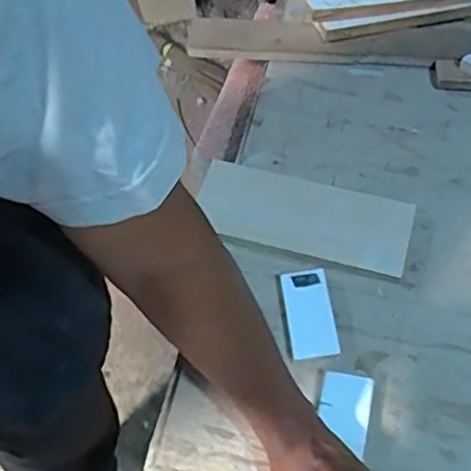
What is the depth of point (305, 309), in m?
0.644
